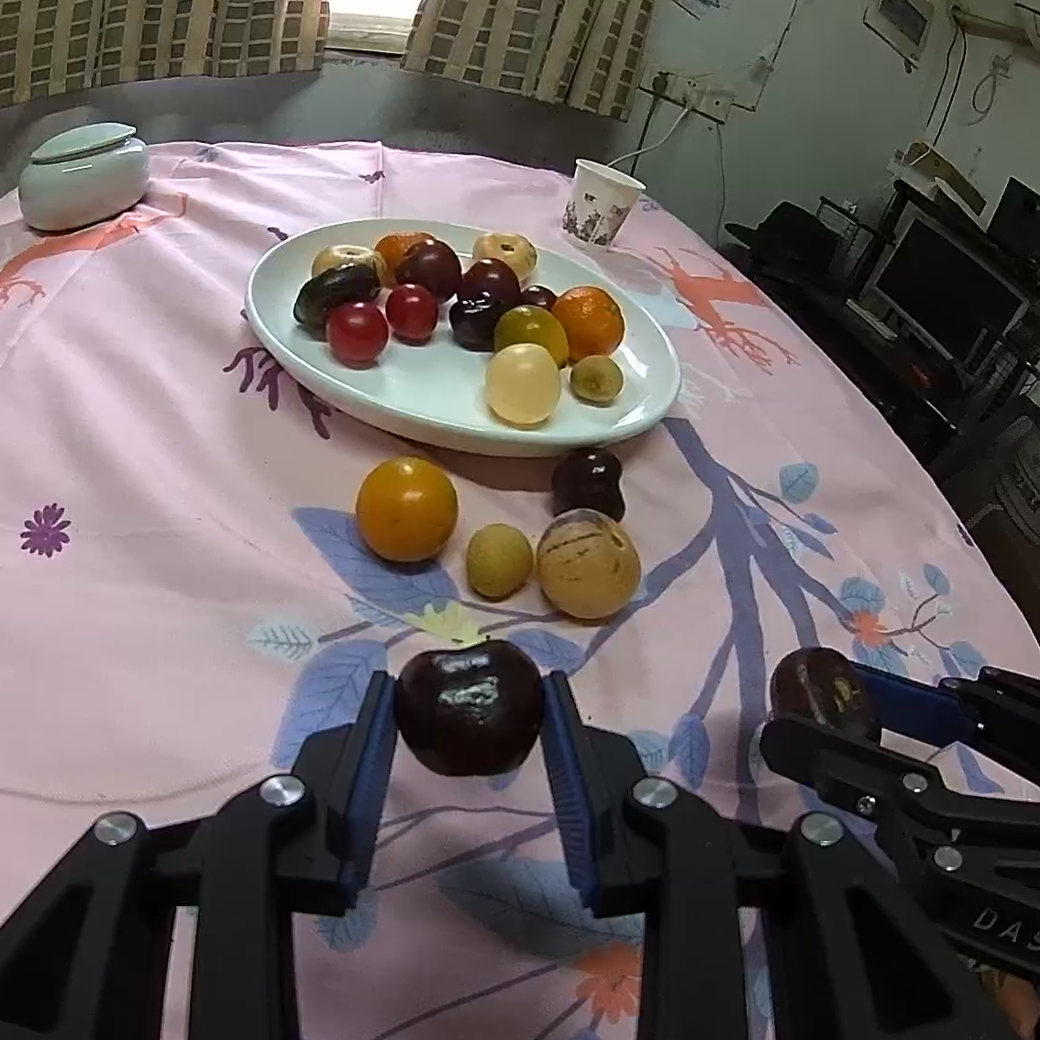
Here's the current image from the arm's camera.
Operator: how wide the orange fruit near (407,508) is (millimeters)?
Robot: 38 mm
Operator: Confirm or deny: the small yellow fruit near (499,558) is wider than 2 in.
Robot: Nope
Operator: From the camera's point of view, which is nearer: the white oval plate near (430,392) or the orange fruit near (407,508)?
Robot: The orange fruit
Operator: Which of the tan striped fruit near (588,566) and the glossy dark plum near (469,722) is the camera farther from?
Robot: The tan striped fruit
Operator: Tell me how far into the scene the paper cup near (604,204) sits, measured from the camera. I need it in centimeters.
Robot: 45.3 cm
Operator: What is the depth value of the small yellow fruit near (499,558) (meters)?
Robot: 0.205 m
